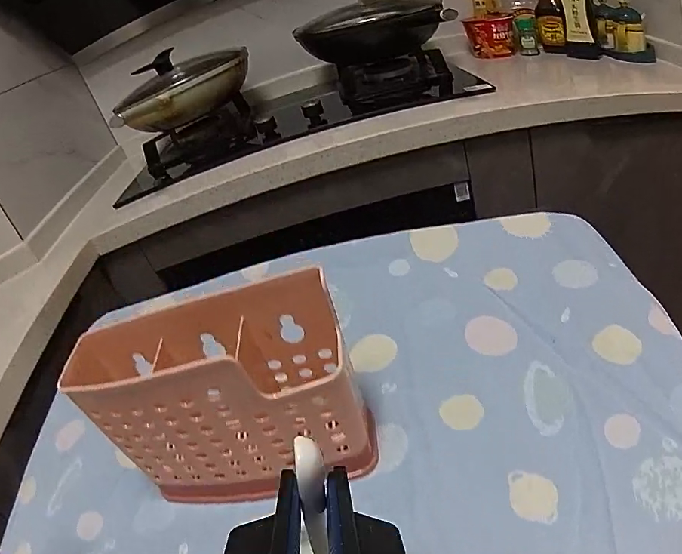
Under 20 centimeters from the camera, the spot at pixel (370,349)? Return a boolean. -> False
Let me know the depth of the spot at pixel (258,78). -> Maybe 118.9 centimeters.
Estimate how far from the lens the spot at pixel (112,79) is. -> The camera is 113.5 centimeters from the spot at pixel (112,79).
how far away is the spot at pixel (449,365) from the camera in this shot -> It's 37.6 centimeters away.
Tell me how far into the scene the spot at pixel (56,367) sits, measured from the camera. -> The spot at pixel (56,367) sits about 58.9 centimeters away.
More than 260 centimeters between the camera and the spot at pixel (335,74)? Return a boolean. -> False
